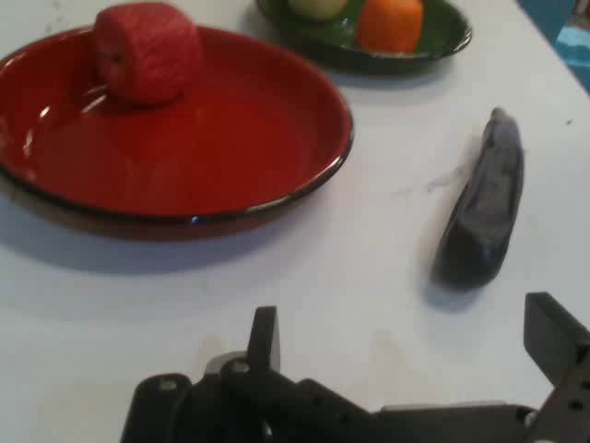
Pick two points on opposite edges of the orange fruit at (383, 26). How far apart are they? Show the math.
Real span ≈ 6.5 cm
Opposite edges: (358, 26), (421, 26)
Apparent span = 421 − 358 = 63 px
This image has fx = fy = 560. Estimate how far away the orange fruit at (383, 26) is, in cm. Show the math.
Distance = focal length × real span ÷ apparent span = 560 × 6.5 ÷ 63 = 57.8 cm
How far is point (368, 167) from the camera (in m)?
0.417
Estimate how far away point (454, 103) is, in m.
0.511
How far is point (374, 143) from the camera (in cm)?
44.3
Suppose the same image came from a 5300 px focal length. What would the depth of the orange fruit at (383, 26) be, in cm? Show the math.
Distance = focal length × real span ÷ apparent span = 5300 × 6.5 ÷ 63 = 546.8 cm
